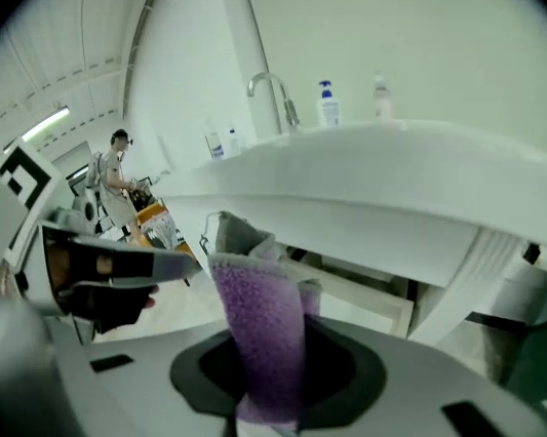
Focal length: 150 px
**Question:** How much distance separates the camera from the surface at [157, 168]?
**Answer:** The surface at [157, 168] lies at roughly 214.1 centimeters from the camera.

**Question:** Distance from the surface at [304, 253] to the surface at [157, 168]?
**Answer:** The distance from the surface at [157, 168] to the surface at [304, 253] is 275.0 centimeters.

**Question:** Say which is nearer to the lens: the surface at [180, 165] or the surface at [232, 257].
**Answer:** Out of the surface at [180, 165] and the surface at [232, 257], closest to the camera is the surface at [232, 257].

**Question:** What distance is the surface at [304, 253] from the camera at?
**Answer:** From where the picture was taken, the surface at [304, 253] is about 39.0 centimeters away.

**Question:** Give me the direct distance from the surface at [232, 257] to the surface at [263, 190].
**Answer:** Measured in 3D, the distance from the surface at [232, 257] to the surface at [263, 190] is 9.3 centimeters.

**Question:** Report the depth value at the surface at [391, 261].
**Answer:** Measured from the camera, the surface at [391, 261] is 13.0 centimeters away.

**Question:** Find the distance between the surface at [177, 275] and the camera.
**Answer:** The surface at [177, 275] appears at a camera distance of 12.2 centimeters.

